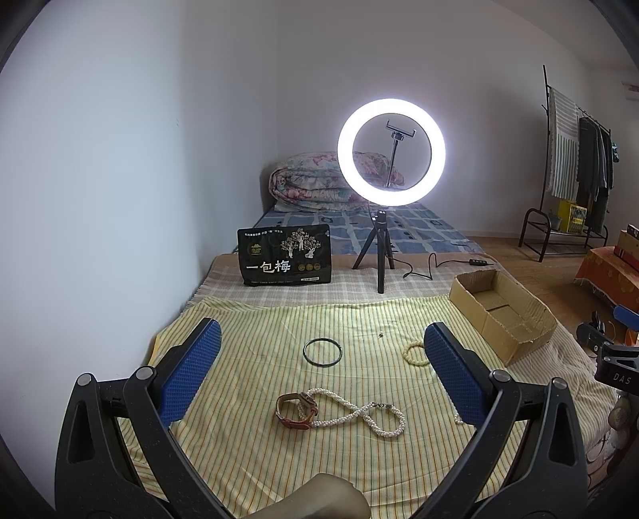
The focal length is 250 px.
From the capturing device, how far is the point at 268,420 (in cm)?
28.7

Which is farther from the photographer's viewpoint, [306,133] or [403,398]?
[306,133]

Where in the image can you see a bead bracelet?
(413,354)

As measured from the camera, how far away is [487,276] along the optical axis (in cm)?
54.6

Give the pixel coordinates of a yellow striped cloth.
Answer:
[247,459]

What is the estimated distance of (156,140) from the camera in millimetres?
390

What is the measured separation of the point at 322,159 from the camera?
4.103ft

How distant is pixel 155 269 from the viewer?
0.426 meters

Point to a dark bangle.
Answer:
(322, 351)

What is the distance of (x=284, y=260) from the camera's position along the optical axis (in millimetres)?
617

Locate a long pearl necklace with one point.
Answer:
[358,411]

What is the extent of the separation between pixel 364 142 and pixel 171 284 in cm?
155.3

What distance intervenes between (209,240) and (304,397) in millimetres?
556

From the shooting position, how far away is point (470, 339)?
41.1 cm

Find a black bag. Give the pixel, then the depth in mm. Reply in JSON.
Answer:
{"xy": [283, 255], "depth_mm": 616}

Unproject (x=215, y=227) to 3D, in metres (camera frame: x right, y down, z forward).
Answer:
(-0.336, -0.079, 0.740)

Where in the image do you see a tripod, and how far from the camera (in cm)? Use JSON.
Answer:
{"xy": [381, 243], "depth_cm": 61.3}

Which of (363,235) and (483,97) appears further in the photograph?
(483,97)

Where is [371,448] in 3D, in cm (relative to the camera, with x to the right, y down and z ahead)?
(6.8, 26.1, 24.5)

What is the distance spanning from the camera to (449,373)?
79 mm

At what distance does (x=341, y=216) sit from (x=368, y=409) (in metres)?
1.035

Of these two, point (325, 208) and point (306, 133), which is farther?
point (306, 133)

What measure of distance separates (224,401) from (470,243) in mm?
1053
